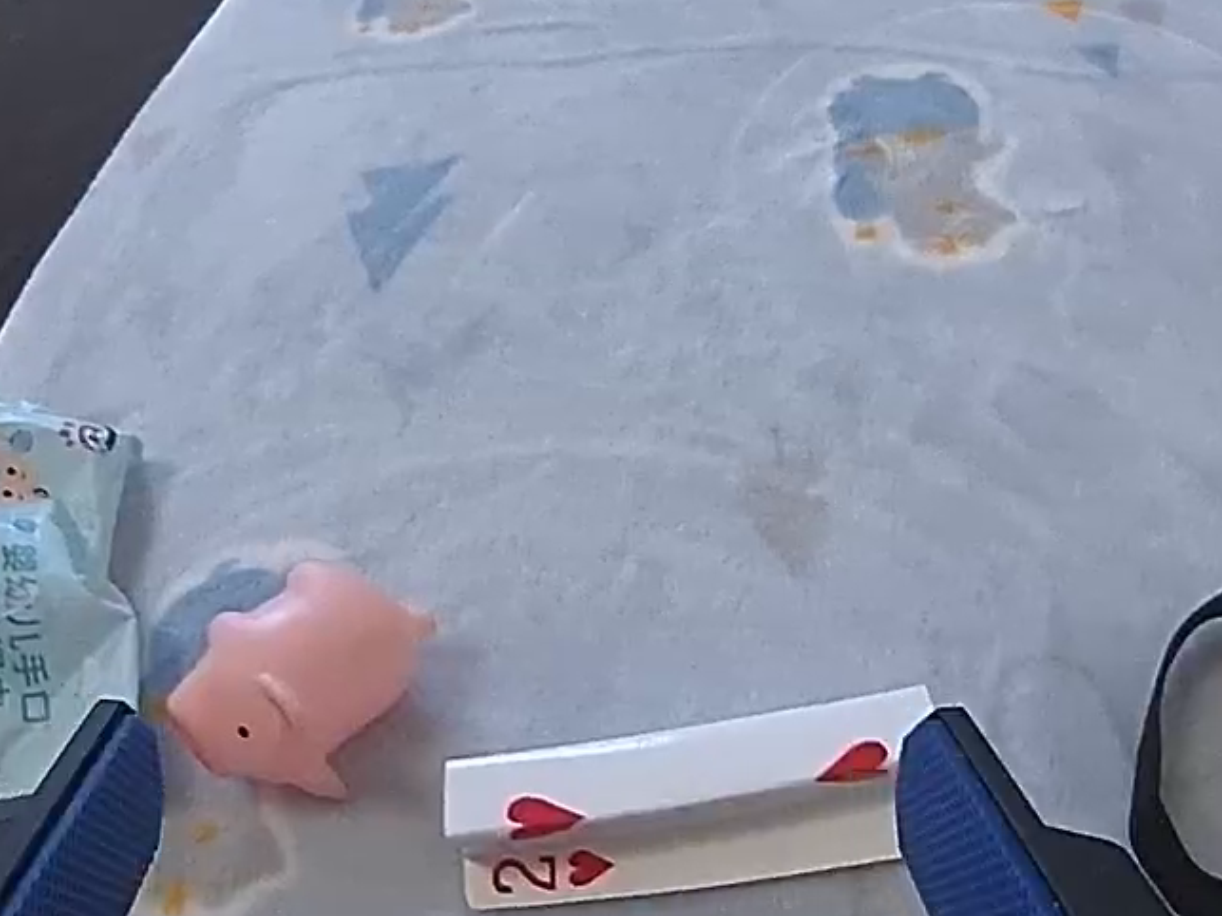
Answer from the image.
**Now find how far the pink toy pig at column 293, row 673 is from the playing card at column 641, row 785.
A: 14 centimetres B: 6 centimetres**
B

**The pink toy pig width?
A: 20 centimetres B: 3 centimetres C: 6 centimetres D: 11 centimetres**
B

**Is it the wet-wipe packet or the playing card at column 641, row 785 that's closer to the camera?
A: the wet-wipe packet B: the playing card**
B

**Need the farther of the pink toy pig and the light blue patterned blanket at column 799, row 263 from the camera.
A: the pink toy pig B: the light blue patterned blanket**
B

